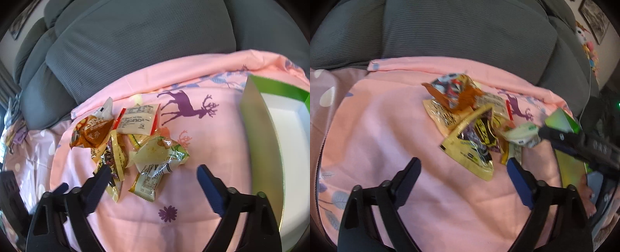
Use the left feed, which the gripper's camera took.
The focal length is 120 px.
Estimate, in the real 3D scene, the distance from the surface at (126,98) to the grey sofa cushions at (135,48). I need it in millimeters. Number only.
138

Estimate, in the real 3D scene, the distance from the surface at (134,169) to the surface at (123,230). I need it in millimeters. Number only.
104

Estimate, in the real 3D scene, the distance from the surface at (73,185) to the surface at (81,69). I need it in millimeters. Number only.
337

Estimate, in the real 3D scene, the distance from the surface at (127,168) to the surface at (118,193). I need it in millimeters. Number only.
46

What's the range from the camera to the grey sofa cushions at (135,48) (millimeters)? Number only.
246

How far is the surface at (127,168) from where the picture was taken (millimeters)? Number only.
189

